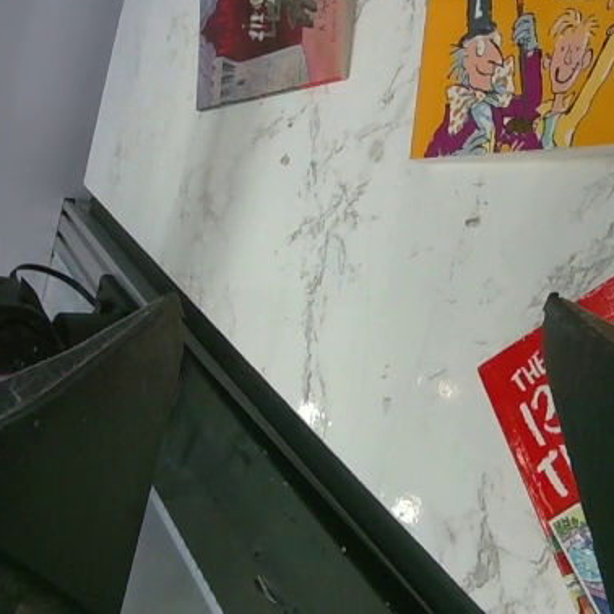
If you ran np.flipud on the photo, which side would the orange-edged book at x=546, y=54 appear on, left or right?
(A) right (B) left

A

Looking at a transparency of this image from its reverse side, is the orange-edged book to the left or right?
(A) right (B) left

B

